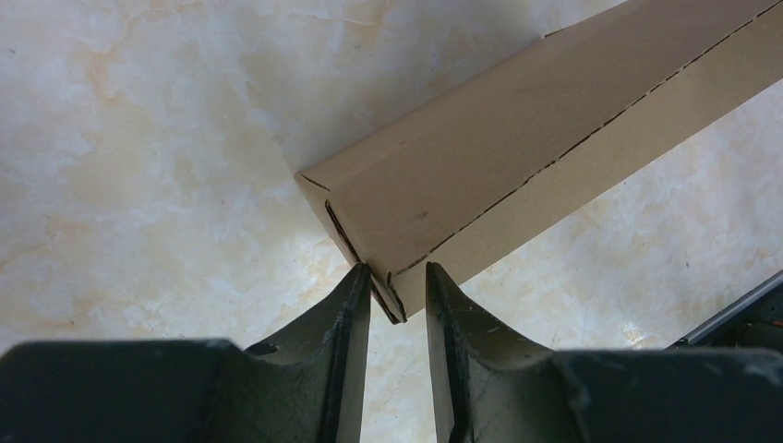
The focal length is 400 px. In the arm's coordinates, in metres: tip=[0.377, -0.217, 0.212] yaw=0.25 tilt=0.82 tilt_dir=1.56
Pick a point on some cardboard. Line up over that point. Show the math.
Cardboard: pixel (468, 175)
Where the gripper would land: (398, 273)
Error right in the picture ≈ 0.032 m
Error up in the picture ≈ 0.037 m
Picture right, in the arm's axes = (cos(yaw), sin(yaw)) = (cos(0.25), sin(0.25)) = (0.969, 0.247)
Picture up, in the arm's axes = (-sin(yaw), cos(yaw)) = (-0.247, 0.969)
Move = error right × picture right + error up × picture up = 0.032 × (0.969, 0.247) + 0.037 × (-0.247, 0.969) = (0.022, 0.044) m
New position = tip + move = (0.377, -0.217) + (0.022, 0.044) = (0.399, -0.173) m
Distance to move = √(0.022² + 0.044²) = 0.049 m
Already lined up (within 0.02 m)? 0.049 ≥ 0.02, so no
